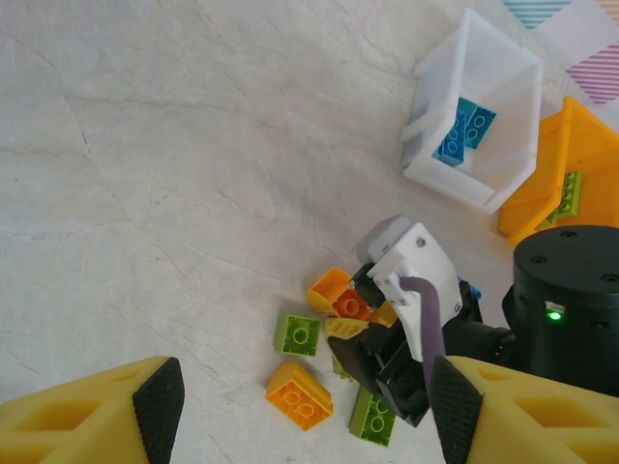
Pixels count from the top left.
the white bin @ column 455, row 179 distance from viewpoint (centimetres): 39.1
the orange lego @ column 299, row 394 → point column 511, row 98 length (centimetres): 40.2
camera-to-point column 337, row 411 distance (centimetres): 34.3
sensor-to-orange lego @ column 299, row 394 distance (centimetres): 30.1
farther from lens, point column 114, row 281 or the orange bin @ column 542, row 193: orange bin @ column 542, row 193
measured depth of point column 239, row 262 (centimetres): 33.1
